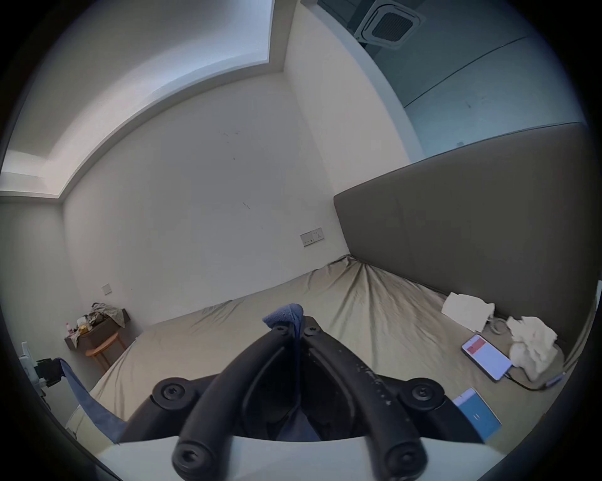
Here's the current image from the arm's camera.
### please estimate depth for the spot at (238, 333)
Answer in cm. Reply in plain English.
It's 80 cm away.

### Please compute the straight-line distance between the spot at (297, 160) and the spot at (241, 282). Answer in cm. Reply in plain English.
Just about 105 cm.

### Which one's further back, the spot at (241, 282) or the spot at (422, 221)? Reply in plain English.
Looks like the spot at (241, 282).

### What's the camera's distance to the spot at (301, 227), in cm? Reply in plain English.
That's 135 cm.

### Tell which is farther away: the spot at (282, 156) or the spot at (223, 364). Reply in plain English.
the spot at (282, 156)

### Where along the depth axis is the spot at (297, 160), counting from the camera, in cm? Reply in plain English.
I'd say 130 cm.

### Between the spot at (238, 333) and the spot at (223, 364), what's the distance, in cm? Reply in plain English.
23 cm or so.

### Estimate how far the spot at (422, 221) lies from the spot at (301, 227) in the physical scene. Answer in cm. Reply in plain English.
approx 92 cm

